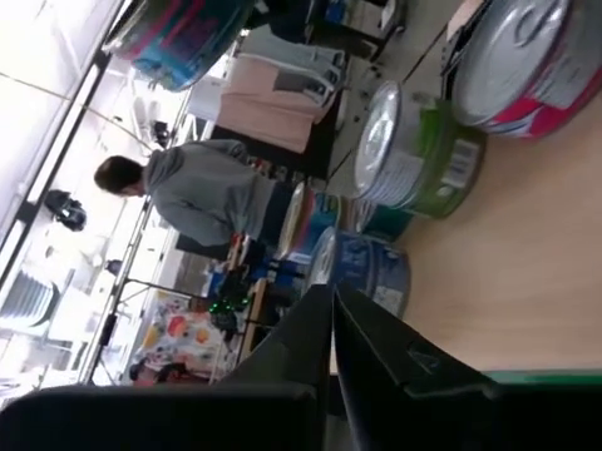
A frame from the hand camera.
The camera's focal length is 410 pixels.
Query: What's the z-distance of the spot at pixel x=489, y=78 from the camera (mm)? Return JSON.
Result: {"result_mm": 221}
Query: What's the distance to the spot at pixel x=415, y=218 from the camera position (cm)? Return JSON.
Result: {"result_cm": 33.6}
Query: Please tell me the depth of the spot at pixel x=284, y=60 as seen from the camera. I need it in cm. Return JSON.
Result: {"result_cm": 446.3}
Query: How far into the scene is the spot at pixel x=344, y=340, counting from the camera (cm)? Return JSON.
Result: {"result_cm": 8.6}
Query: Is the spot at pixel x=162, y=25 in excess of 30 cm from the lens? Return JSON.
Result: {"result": false}
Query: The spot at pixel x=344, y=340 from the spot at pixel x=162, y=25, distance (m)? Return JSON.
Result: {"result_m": 0.186}
